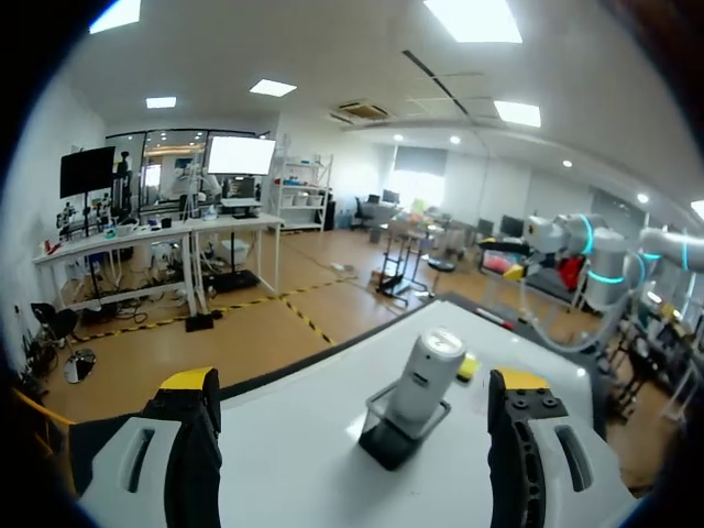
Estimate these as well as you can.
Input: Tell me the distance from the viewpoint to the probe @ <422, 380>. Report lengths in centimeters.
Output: Looks like 18.3 cm.
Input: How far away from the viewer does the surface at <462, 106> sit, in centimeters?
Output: Roughly 246.5 cm from the viewpoint.
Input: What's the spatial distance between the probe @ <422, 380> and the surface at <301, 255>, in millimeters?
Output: 3349 mm
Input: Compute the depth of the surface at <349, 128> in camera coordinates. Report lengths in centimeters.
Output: About 465.1 cm.
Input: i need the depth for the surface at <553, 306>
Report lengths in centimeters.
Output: 108.9 cm or so.
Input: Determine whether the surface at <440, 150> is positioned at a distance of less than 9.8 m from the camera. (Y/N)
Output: Y
